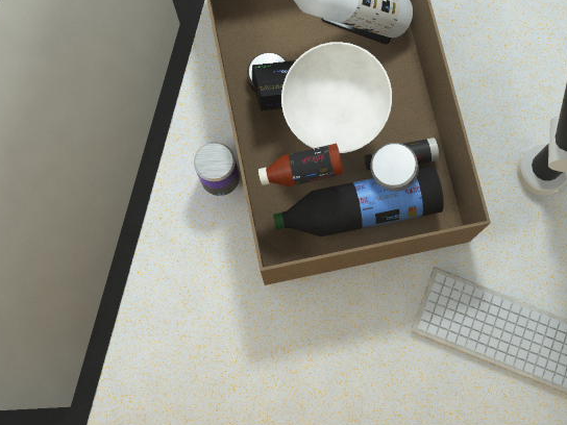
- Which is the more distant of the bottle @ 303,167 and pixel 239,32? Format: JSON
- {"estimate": "pixel 239,32"}
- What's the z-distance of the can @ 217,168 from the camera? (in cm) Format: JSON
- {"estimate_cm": 138}
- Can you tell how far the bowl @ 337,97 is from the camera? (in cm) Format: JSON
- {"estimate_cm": 141}
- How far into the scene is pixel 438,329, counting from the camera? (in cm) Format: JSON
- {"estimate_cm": 140}
